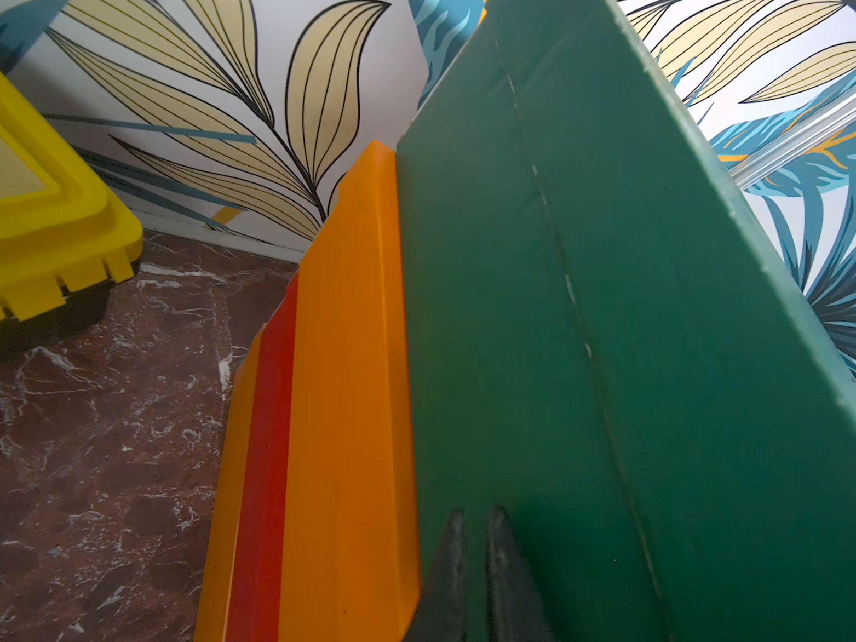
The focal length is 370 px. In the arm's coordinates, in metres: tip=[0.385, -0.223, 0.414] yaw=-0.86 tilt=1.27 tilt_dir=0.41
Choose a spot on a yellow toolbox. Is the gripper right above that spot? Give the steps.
Yellow toolbox: at (45, 232)
Going straight down, the gripper lands at: (477, 520)
Offset right in the image: about -0.167 m
Offset up in the image: about 0.165 m
Image right, in the arm's axes = (cos(yaw), sin(yaw)) = (cos(-0.86), sin(-0.86)) = (0.652, -0.758)
Image up, in the arm's axes = (-sin(yaw), cos(yaw)) = (0.758, 0.652)
Move = offset right * image right + offset up * image up = -0.167 * (0.652, -0.758) + 0.165 * (0.758, 0.652) = (0.016, 0.234) m
Goal = tip + move = (0.385, -0.223) + (0.016, 0.234) = (0.401, 0.011) m
Distance to move = sqrt(0.016^2 + 0.234^2) = 0.235 m
Lined up (within 0.02 m)? 0.235 >= 0.02, so no
